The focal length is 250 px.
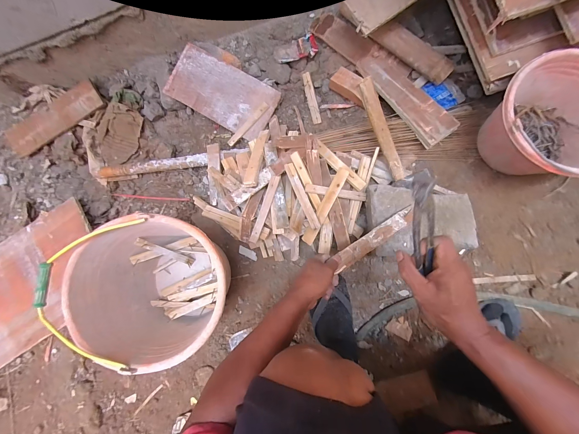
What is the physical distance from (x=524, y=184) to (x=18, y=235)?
1388mm

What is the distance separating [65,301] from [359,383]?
0.553 meters

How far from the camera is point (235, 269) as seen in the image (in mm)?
665

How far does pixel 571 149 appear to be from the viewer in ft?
1.778

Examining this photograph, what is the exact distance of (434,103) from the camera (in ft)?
2.079

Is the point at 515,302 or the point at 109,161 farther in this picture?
the point at 109,161

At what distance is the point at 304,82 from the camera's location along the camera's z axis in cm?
72.4

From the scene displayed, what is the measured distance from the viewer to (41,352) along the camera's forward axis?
0.699 m

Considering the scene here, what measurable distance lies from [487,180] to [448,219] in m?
0.211

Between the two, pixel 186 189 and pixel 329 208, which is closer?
pixel 329 208

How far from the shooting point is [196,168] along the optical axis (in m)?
0.750

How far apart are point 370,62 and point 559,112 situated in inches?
17.98

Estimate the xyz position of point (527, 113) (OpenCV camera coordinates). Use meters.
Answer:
(0.572, -0.249, 0.594)

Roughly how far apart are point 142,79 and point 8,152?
1.685 feet

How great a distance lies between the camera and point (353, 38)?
0.711m

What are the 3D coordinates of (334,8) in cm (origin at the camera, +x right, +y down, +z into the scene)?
(13.1, -60.4, 71.5)

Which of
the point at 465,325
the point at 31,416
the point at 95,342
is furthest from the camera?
the point at 31,416

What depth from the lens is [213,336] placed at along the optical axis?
0.664m

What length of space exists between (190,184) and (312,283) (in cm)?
50.4

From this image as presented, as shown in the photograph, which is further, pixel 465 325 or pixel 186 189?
pixel 186 189

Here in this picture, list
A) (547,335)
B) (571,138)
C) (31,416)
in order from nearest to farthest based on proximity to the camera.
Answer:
(571,138)
(547,335)
(31,416)

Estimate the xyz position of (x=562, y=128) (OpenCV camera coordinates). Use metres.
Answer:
(0.628, -0.203, 0.567)

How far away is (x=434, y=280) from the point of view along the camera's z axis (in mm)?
305
